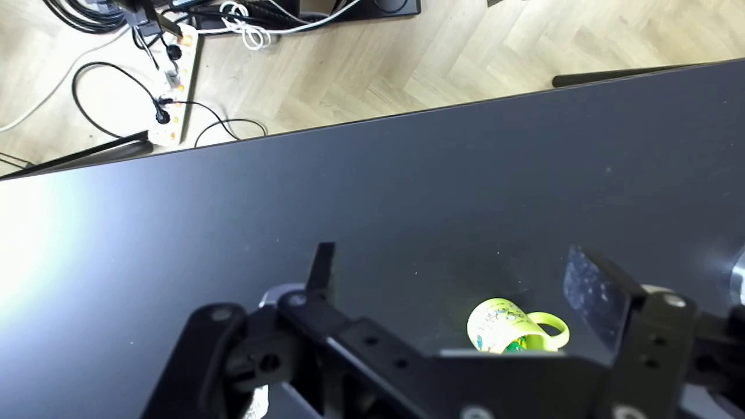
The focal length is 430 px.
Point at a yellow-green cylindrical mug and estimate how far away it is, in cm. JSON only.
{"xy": [494, 325], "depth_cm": 56.7}
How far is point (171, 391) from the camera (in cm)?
8.3
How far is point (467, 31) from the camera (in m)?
1.282
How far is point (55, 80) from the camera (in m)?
1.133
